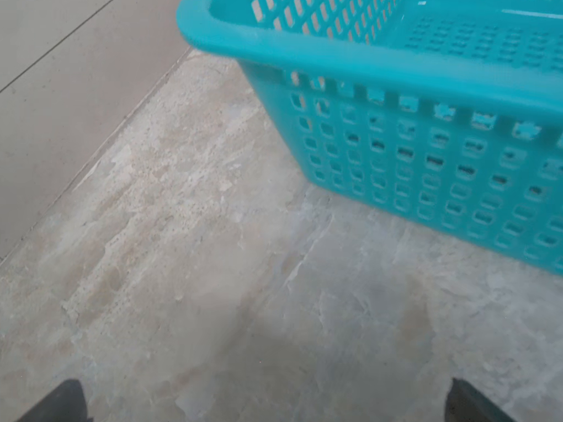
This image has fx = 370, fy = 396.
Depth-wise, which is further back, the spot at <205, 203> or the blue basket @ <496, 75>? the spot at <205, 203>
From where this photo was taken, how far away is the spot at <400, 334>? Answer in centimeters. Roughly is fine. 16 cm
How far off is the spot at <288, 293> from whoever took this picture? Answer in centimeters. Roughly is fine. 17 cm
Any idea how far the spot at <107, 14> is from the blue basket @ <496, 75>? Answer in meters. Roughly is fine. 0.30 m
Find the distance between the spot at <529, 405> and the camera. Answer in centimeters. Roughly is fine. 14 cm
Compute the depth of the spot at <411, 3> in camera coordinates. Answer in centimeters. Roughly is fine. 28 cm
